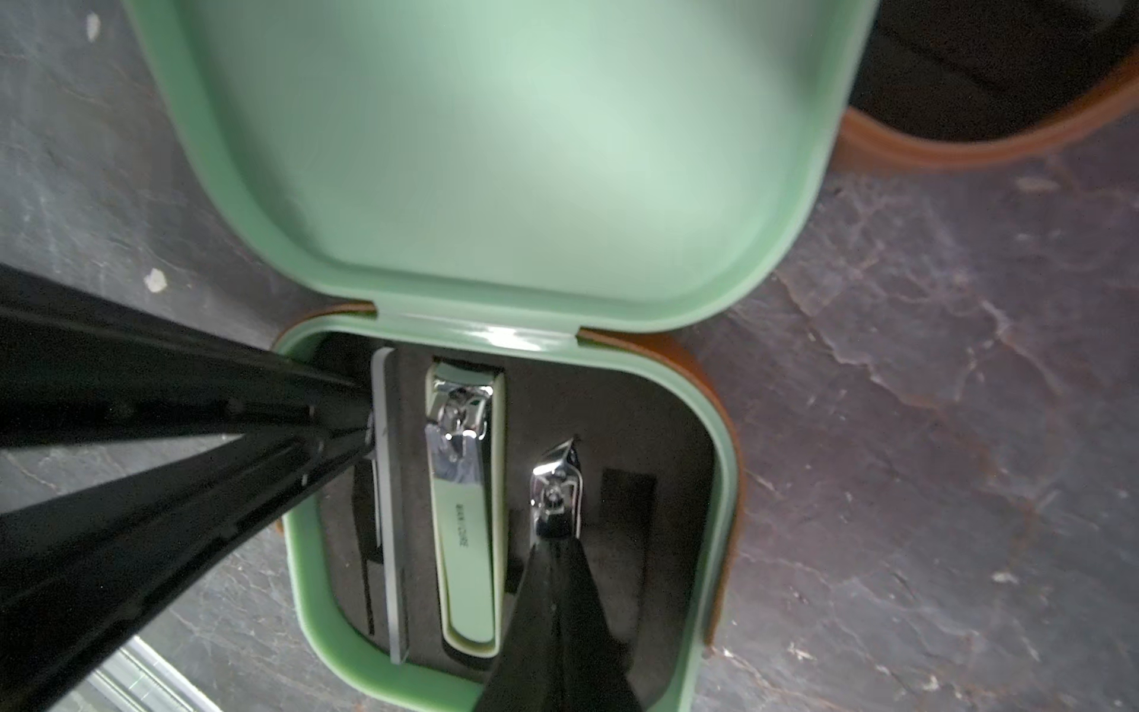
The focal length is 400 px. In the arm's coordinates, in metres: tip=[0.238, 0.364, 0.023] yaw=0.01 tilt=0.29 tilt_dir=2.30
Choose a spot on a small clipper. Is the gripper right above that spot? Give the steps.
Small clipper: at (464, 428)
Spot straight below the gripper: (574, 527)
Offset right in the picture ≈ -0.024 m
Offset up in the picture ≈ 0.033 m
Picture right, in the arm's axes = (cos(yaw), sin(yaw)) = (cos(0.01), sin(0.01)) = (1.000, 0.010)
Picture up, in the arm's axes = (-sin(yaw), cos(yaw)) = (-0.010, 1.000)
Move = offset right × picture right + offset up × picture up = -0.024 × (1.000, 0.010) + 0.033 × (-0.010, 1.000) = (-0.024, 0.033) m
Target = tip + move = (0.238, 0.364) + (-0.024, 0.033) = (0.214, 0.397) m
Length of the move = √((-0.024)² + 0.033²) = 0.041 m
Lined up (within 0.02 m)? 0.041 ≥ 0.02, so no
